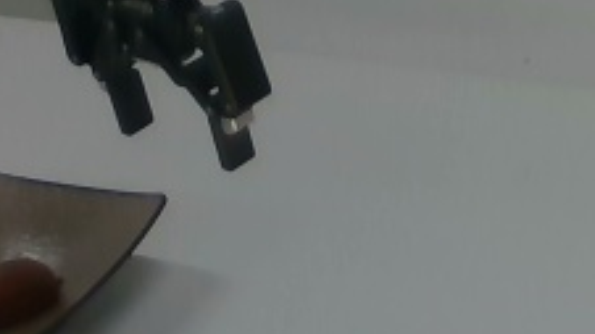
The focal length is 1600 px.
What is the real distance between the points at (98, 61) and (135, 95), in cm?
3.5
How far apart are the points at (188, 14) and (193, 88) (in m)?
0.044
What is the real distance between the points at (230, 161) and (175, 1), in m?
0.100
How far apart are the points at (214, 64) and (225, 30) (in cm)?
2.0
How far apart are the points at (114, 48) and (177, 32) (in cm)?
6.3
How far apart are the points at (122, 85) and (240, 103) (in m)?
0.119
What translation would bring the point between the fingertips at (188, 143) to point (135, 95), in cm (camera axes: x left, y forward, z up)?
3.5, 1.7, 2.9
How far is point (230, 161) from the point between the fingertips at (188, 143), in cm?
5.0
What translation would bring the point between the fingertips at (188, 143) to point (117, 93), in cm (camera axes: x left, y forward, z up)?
4.4, 0.6, 3.0
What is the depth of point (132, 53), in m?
0.915
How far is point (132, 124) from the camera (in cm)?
97.0
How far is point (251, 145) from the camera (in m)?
0.911
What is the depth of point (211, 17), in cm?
85.4
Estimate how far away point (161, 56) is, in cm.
88.4
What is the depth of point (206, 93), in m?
0.884
